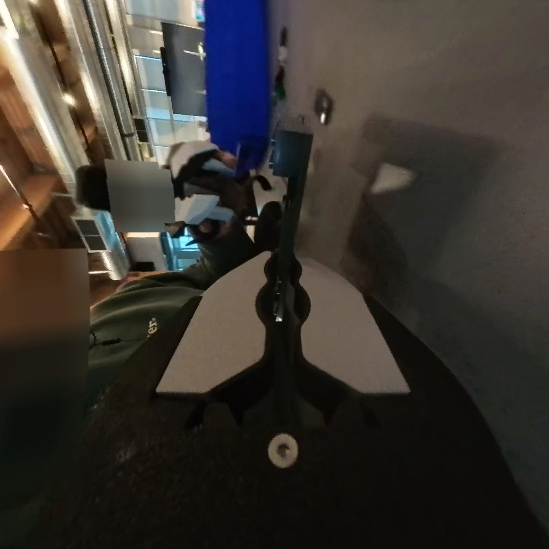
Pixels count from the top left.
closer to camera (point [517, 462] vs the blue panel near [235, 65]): point [517, 462]
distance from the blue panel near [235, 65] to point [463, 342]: 51 centimeters
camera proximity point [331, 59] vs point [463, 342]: point [463, 342]
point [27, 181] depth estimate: 363 centimeters
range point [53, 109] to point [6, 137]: 91 centimeters
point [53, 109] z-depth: 306 centimeters
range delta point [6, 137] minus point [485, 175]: 328 centimeters
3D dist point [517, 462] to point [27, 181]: 514 centimeters
